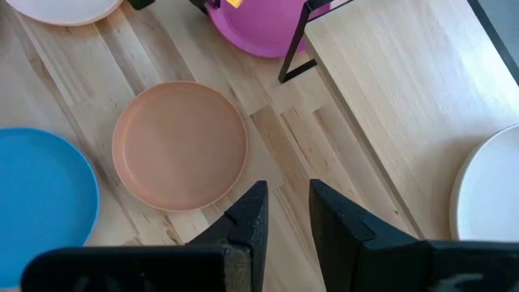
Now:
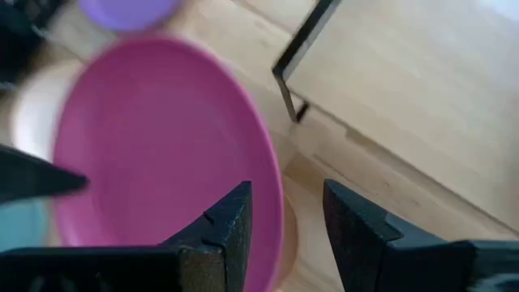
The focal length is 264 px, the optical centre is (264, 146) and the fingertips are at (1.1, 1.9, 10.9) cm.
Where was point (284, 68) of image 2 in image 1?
[313, 9]
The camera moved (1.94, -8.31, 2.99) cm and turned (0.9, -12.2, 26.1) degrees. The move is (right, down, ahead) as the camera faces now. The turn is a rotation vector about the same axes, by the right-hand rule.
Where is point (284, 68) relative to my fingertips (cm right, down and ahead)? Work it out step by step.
Match in image 1: (313, 9)
Lens distortion: small
With the camera's turn undone = (313, 9) rotated by (-0.9, 12.2, -26.1) degrees = (303, -11)
Shift in y = -11 - 68 = -79 px
Pixels from centre = -11 - 146 = -157 px
Depth = (focal length · move down - pixels from centre · move ahead) / shift = (264 · (-8.31) - (-157) · 2.99) / (-79) = (-2193.84 - (-469.43)) / (-79) = -1724.41 / (-79) = 21.8 cm
Right of the camera = (x - centre x) · depth / focal length = (284 - 264) · 21.8 / 264 = 1.7 cm
Down from the camera = (y - centre y) · depth / focal length = (68 - 146) · 21.8 / 264 = -6.4 cm
From the fingertips = (right, down, depth) - fingertips = (1.7, -6.4, 21.8) - (1.1, 1.9, 10.9) = (0.6, -8.3, 10.9) cm
Between the fingers? no
